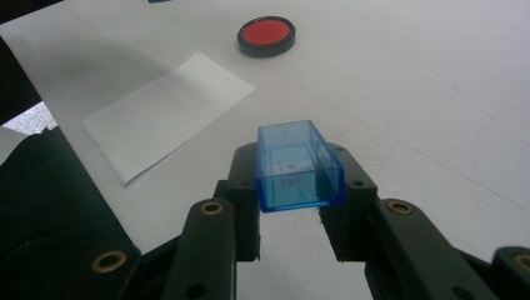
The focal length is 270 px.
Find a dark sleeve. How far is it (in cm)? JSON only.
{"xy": [44, 206], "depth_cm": 23.1}
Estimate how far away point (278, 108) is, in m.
0.260
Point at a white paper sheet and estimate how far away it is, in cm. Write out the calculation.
Position in the image: (169, 114)
Opposite edges: (103, 153), (224, 69)
Size in the image = sqrt((224 - 103)^2 + (153 - 69)^2) = 147 px
True size ≈ 15.0 cm
Depth = focal length * true size / size in the image = 270 * 15.0 / 147 = 27.6 cm
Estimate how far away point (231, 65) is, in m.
0.307
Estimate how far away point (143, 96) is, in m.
0.292
